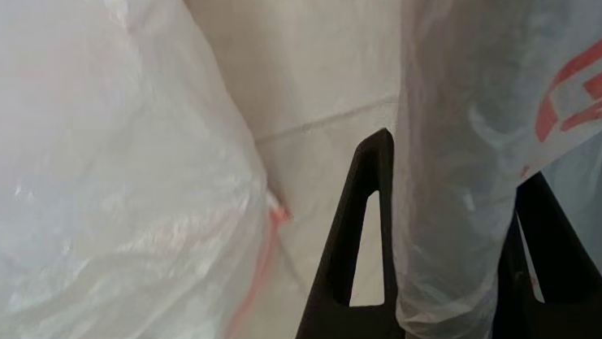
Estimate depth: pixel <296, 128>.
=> About 369 mm
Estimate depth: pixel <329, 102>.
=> About 363 mm
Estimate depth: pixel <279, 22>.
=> About 355 mm
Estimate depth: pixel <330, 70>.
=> About 358 mm
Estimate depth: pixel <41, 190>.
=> About 283 mm
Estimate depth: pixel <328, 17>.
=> About 350 mm
